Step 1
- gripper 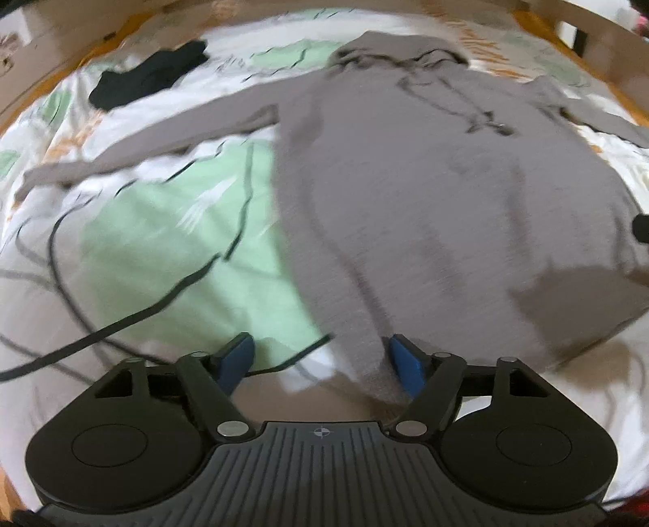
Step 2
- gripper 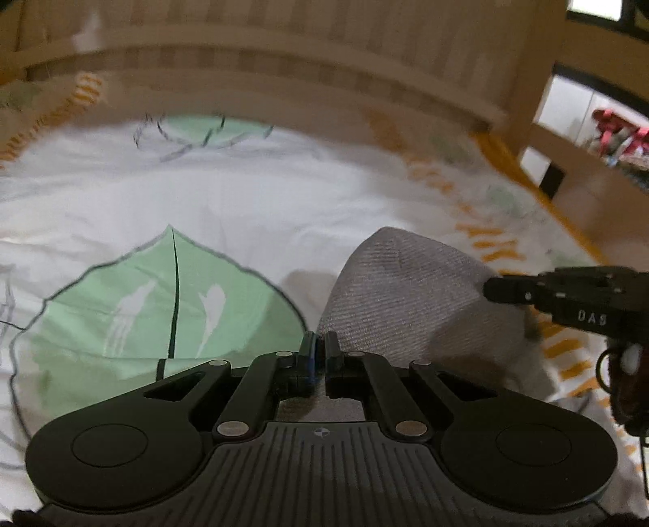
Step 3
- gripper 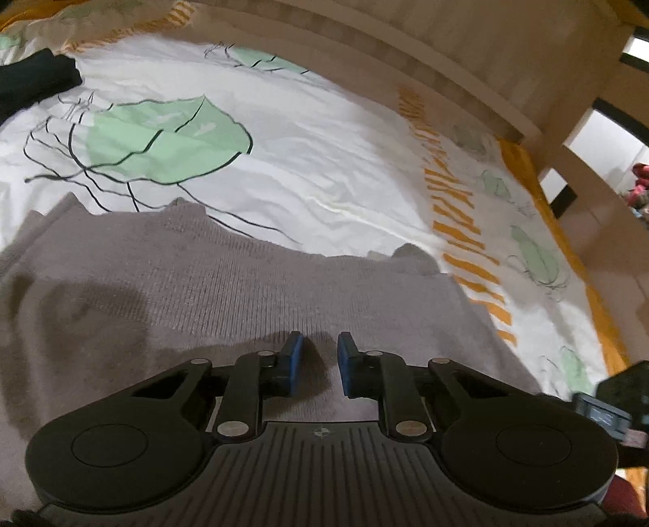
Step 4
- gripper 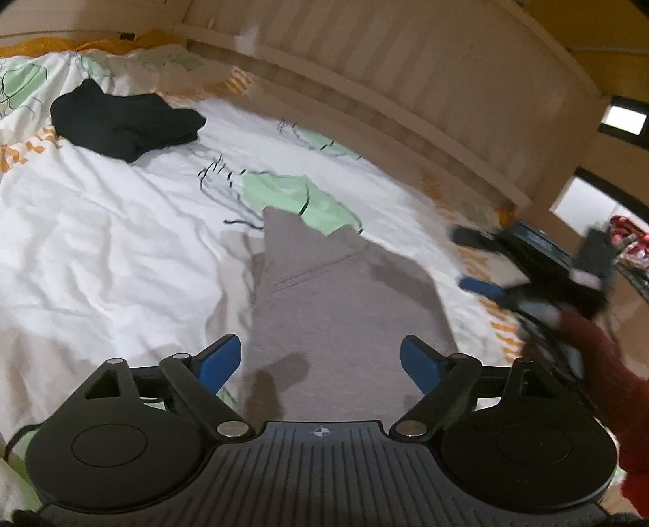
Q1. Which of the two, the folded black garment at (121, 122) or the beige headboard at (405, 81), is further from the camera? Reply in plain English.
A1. The beige headboard is farther.

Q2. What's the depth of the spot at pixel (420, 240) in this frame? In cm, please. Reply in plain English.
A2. Roughly 59.3 centimetres from the viewpoint.

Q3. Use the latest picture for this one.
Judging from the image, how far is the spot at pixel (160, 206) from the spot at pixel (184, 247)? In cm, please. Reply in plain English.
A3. Best guess: 6.8 centimetres.

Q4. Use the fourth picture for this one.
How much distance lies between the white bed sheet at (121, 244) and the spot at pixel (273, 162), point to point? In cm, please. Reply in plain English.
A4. 40.3 centimetres or so.

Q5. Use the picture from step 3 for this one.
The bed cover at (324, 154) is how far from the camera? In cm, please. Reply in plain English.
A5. Around 38.6 centimetres.

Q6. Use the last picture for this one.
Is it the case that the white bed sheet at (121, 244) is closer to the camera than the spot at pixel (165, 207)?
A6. Yes

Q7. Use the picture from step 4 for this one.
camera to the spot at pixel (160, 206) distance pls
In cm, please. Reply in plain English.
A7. Estimated at 29.3 centimetres.

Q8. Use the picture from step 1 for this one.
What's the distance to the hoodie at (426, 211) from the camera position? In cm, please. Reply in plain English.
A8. Close to 21.3 centimetres.

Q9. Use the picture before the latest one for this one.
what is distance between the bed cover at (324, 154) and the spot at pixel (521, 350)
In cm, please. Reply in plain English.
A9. It comes to 35.2 centimetres.

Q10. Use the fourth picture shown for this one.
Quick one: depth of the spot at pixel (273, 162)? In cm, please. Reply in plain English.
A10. The spot at pixel (273, 162) sits about 57.4 centimetres away.

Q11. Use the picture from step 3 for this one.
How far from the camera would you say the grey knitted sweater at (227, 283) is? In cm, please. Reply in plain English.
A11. 16.5 centimetres, roughly.

